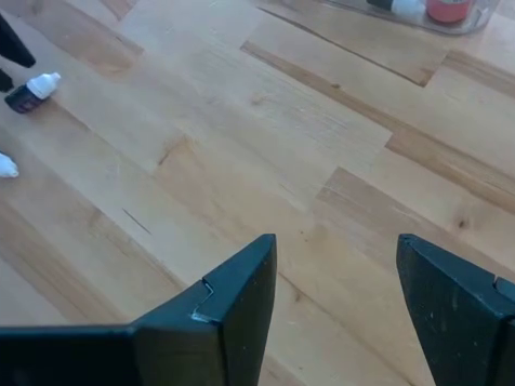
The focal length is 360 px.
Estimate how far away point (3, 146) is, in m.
0.32
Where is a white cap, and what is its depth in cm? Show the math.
Location: (42, 84)
Endpoints: (33, 94), (54, 72)
Apparent size = √((54 − 33)² + (94 − 72)²) = 30 px
Physical size ≈ 2.7 cm
Distance from the camera = focal length × physical size ÷ apparent size = 360 × 2.7 ÷ 30 = 32.4 cm
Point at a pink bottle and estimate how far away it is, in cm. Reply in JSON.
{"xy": [444, 15], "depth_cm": 27.2}
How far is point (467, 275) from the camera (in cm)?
7.7
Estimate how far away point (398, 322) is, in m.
0.23
